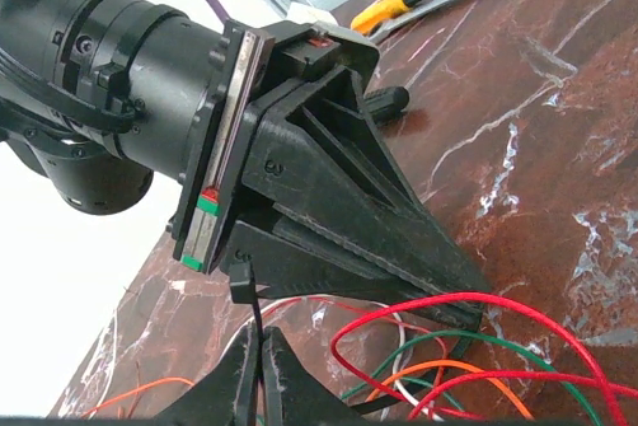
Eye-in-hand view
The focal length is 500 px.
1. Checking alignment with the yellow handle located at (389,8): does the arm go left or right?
right
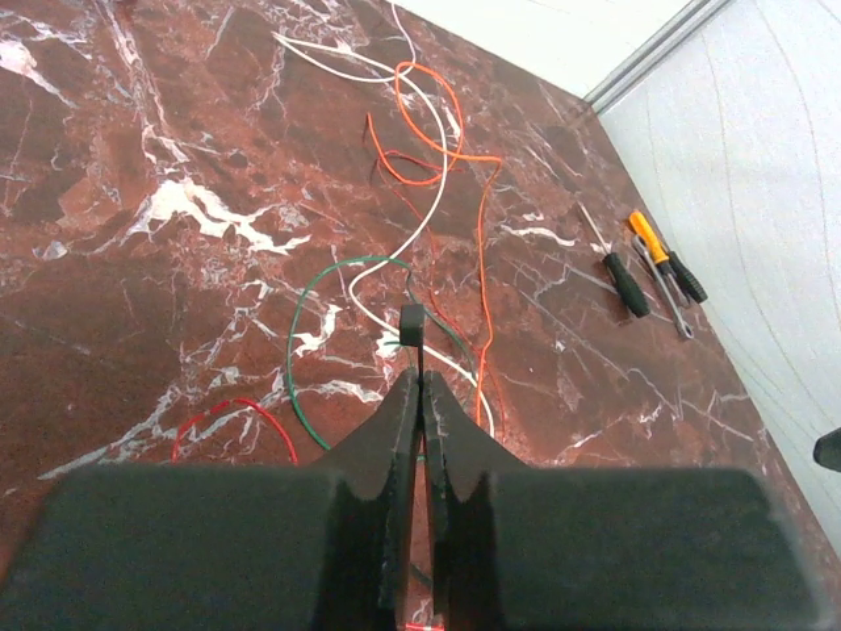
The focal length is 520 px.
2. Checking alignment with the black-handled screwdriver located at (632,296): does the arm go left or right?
right
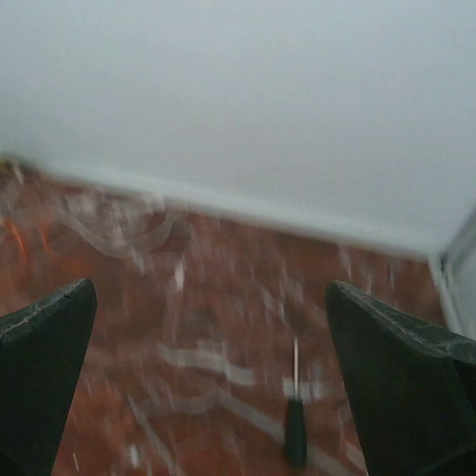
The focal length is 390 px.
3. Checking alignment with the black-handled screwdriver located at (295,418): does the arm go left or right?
right
